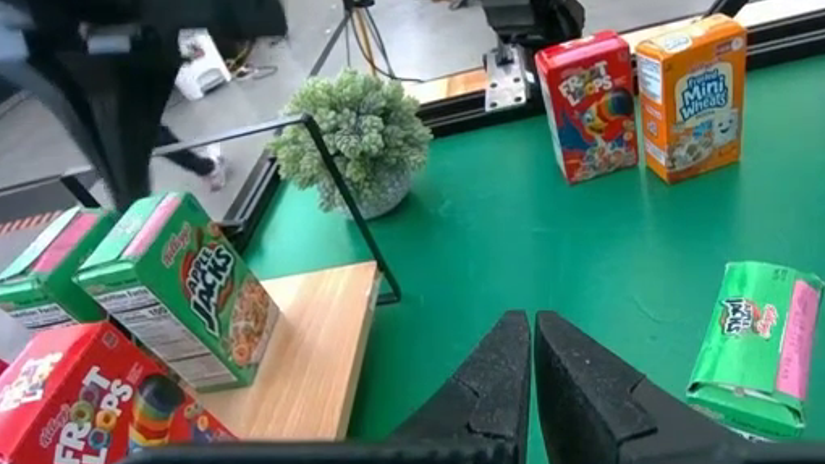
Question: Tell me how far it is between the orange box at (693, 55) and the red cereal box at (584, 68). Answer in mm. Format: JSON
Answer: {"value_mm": 84}

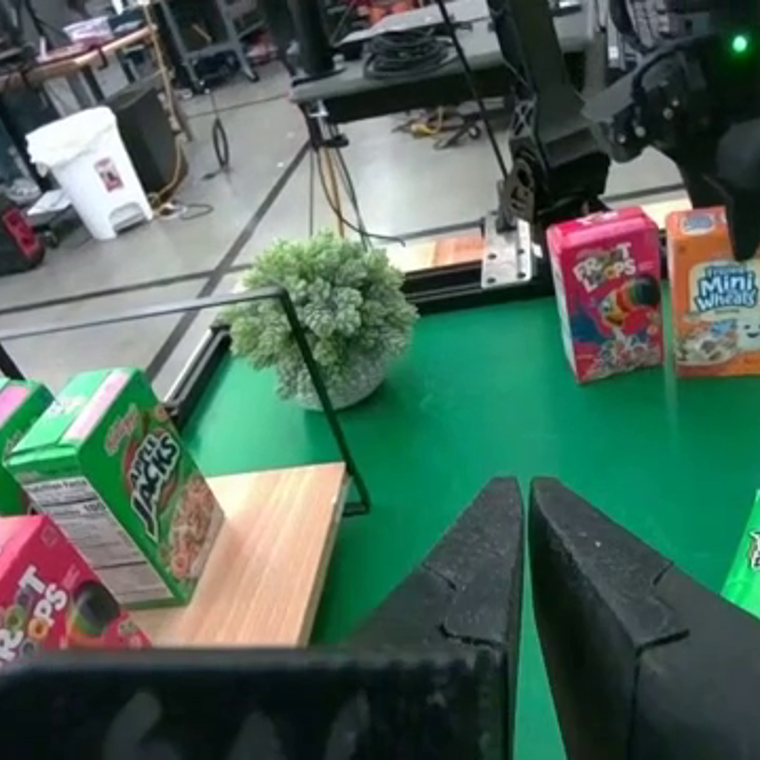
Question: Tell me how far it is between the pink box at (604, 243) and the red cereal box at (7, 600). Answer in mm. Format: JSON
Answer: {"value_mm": 398}

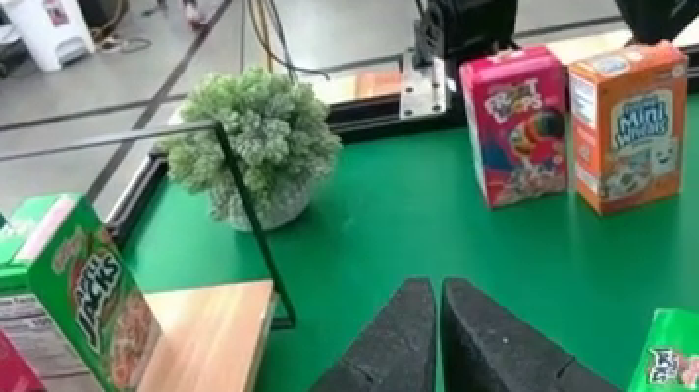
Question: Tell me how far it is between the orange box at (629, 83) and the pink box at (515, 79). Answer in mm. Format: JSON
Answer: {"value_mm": 82}

